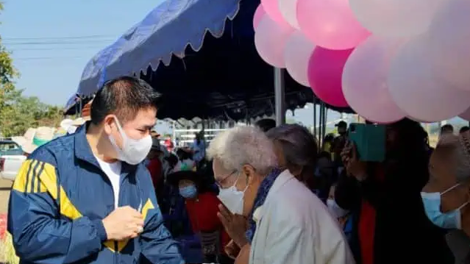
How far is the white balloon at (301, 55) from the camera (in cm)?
296.5
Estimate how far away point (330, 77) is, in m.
2.80
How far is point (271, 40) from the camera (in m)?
3.24
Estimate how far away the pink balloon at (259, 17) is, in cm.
343.8
